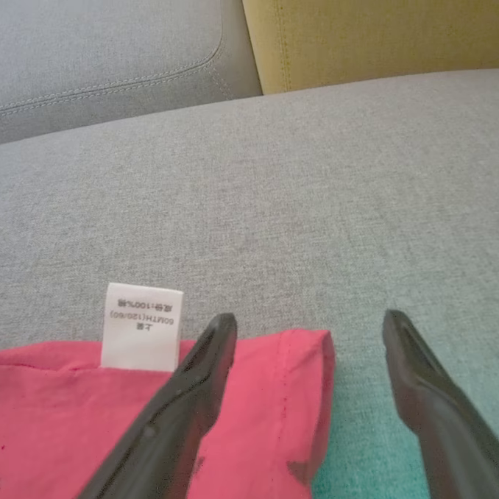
width of the label in scene: 26 millimetres
sensor-to-label distance: 126 millimetres
